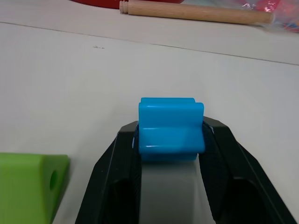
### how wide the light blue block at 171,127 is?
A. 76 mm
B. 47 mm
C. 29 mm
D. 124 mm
C

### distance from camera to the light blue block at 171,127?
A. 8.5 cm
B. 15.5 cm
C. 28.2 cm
A

